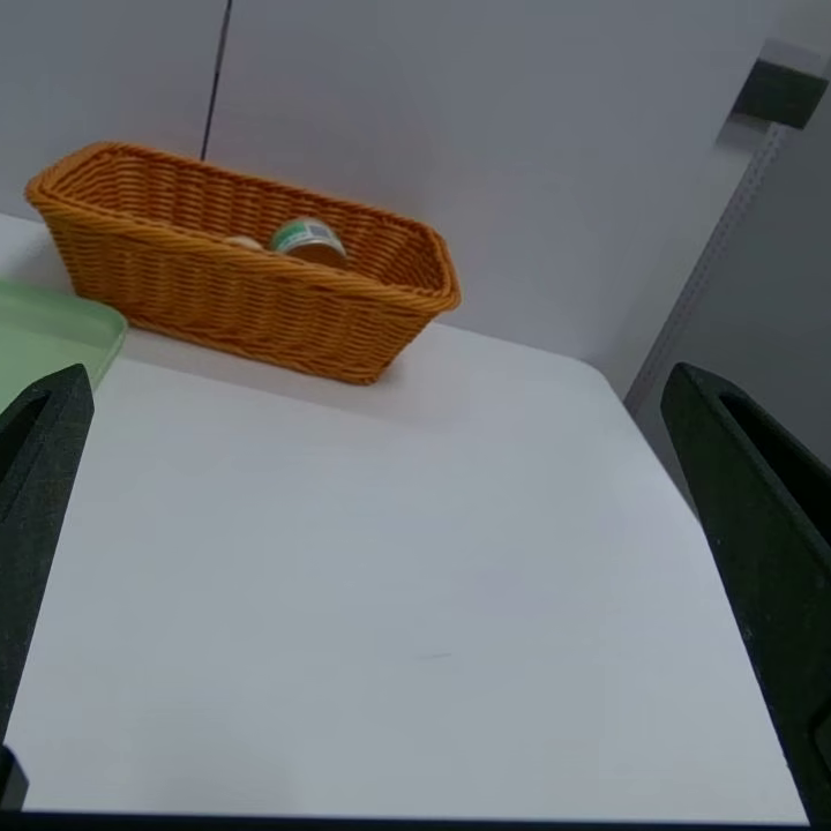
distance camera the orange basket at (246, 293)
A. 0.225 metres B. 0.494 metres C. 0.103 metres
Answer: B.
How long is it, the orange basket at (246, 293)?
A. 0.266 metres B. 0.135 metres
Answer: A.
